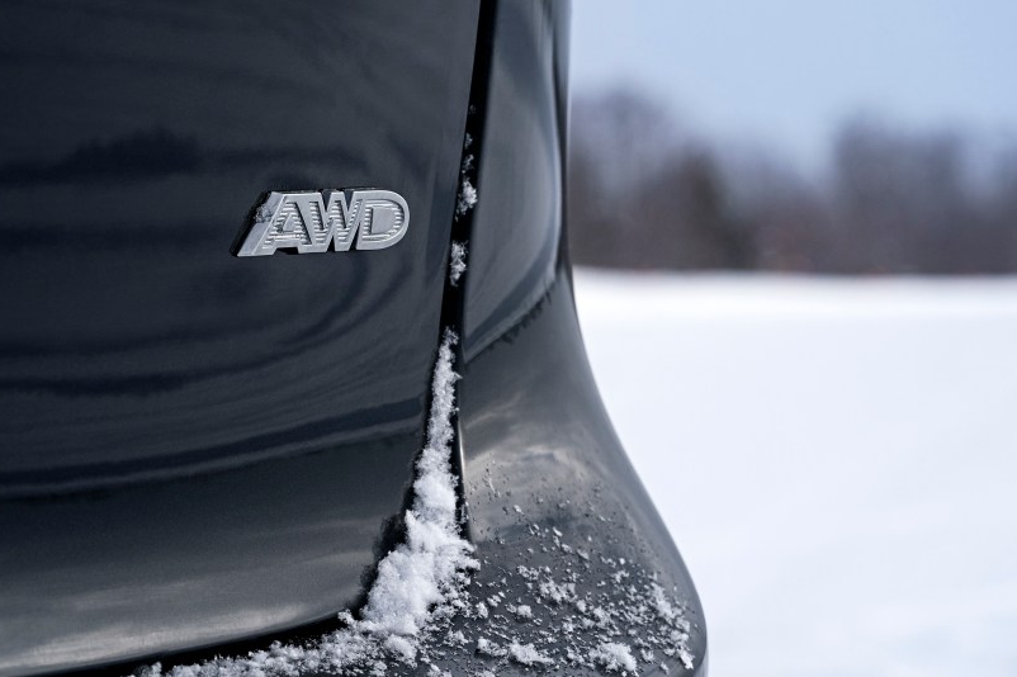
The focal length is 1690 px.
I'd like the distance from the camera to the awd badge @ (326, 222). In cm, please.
100.9cm.
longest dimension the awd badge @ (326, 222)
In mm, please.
95mm.
